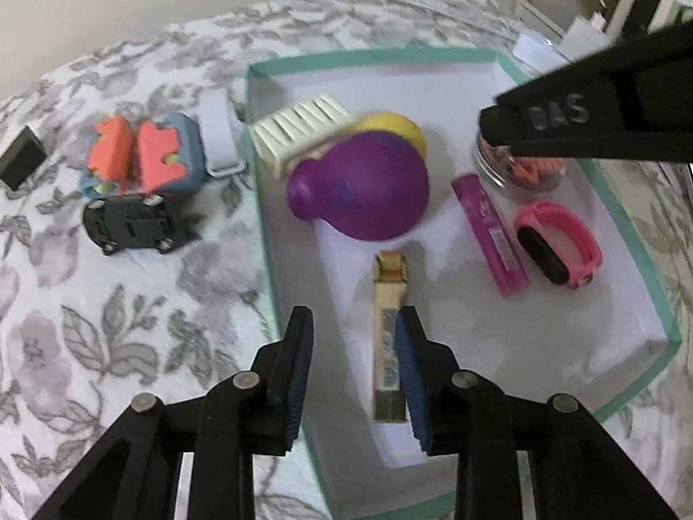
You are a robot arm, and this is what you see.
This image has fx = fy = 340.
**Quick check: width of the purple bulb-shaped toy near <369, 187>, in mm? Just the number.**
68

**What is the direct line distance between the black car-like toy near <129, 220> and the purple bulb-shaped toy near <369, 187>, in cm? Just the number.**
13.7

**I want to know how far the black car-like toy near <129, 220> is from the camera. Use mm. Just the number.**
166

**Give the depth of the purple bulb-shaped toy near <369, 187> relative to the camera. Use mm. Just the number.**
150

